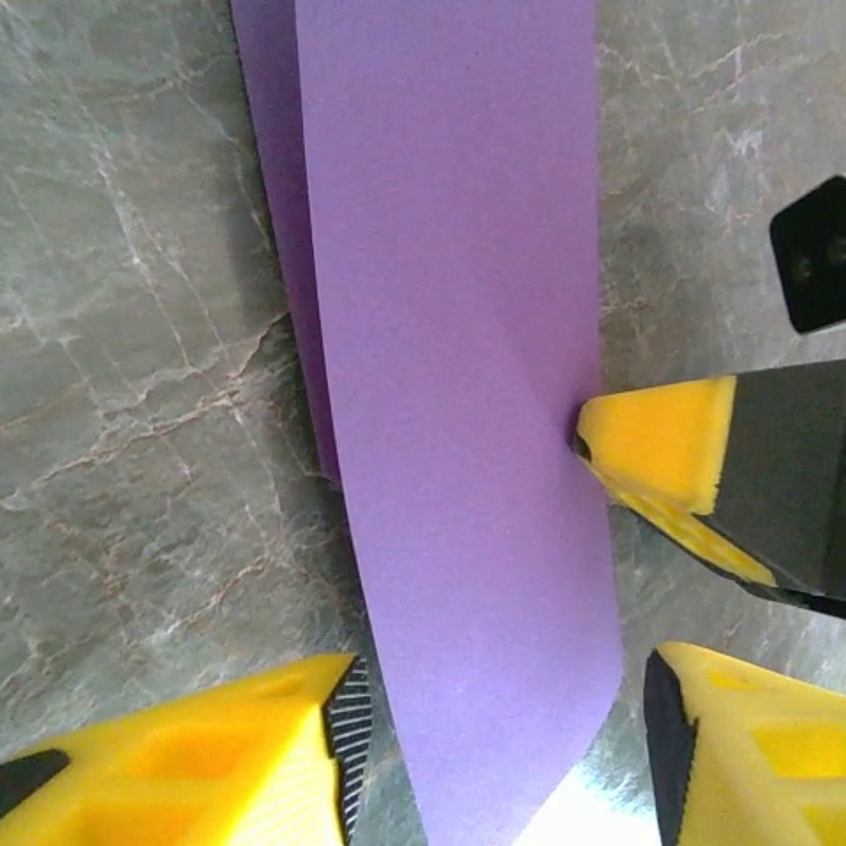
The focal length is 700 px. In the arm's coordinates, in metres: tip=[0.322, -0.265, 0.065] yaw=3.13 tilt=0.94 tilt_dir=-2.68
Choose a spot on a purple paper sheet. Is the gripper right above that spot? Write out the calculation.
Purple paper sheet: at (452, 106)
Going straight down, the gripper lands at: (287, 604)
Gap right in the image ≈ 0.042 m
Gap up in the image ≈ 0.098 m
Image right, in the arm's axes = (cos(yaw), sin(yaw)) = (cos(3.13), sin(3.13)) = (-1.000, 0.012)
Image up, in the arm's axes = (-sin(yaw), cos(yaw)) = (-0.012, -1.000)
Move = gap right × image right + gap up × image up = 0.042 × (-1.000, 0.012) + 0.098 × (-0.012, -1.000) = (-0.043, -0.097) m
Goal = tip + move = (0.322, -0.265) + (-0.043, -0.097) = (0.279, -0.362) m
Length of the move = √((-0.043)² + (-0.097)²) = 0.106 m
Lined up (within 0.02 m)? 0.106 ≥ 0.02, so no
